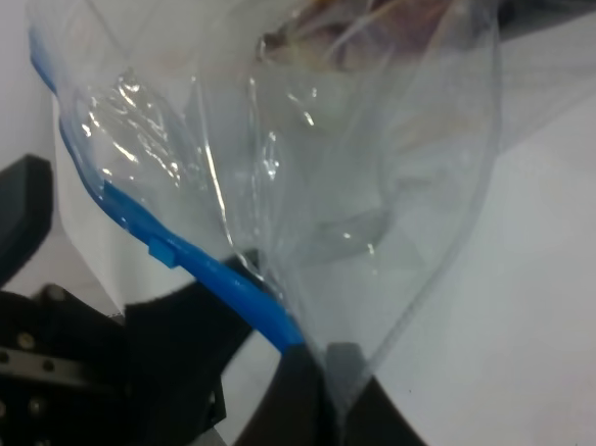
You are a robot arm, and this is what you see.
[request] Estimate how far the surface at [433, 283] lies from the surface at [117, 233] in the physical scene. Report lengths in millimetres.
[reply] 417 mm
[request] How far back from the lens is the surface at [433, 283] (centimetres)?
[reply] 26 cm
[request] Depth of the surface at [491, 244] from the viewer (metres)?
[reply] 0.24 m
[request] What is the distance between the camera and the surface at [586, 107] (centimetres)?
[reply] 20 cm
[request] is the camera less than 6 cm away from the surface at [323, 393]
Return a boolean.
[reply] false
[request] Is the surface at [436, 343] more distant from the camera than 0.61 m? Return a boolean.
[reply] false
